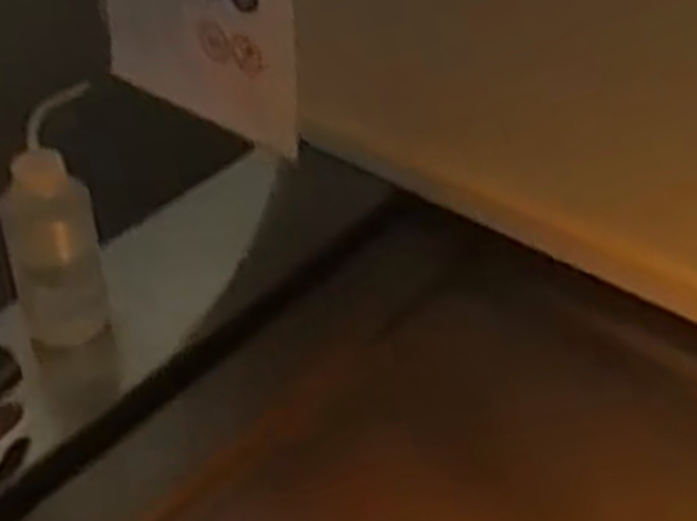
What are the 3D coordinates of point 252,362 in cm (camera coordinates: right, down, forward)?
(-8.5, 9.0, 93.8)

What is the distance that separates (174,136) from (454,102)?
1.435 ft

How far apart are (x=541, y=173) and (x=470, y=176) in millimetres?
57

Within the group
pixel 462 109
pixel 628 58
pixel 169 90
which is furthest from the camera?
pixel 169 90

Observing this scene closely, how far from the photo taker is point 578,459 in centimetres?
101.9

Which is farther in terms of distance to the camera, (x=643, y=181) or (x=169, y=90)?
(x=169, y=90)

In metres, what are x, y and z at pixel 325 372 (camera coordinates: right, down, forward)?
(-0.021, 0.103, 0.979)

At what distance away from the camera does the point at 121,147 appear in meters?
1.101

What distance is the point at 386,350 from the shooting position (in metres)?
1.014

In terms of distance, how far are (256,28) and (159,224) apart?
309mm

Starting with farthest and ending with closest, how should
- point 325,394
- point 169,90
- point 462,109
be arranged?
point 325,394
point 169,90
point 462,109

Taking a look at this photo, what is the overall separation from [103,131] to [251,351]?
0.309 metres

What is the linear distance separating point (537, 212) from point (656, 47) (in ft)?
0.473

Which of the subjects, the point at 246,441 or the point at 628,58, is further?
the point at 246,441

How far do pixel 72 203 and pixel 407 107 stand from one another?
278 mm

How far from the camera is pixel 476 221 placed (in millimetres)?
1035

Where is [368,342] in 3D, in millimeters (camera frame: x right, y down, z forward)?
(19, 77, 1009)

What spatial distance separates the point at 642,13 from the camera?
59.3 cm

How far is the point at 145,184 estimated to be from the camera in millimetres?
1121

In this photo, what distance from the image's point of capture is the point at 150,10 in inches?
32.37

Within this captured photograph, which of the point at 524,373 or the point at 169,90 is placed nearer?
the point at 169,90

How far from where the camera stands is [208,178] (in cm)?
109.9

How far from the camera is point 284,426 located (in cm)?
93.2
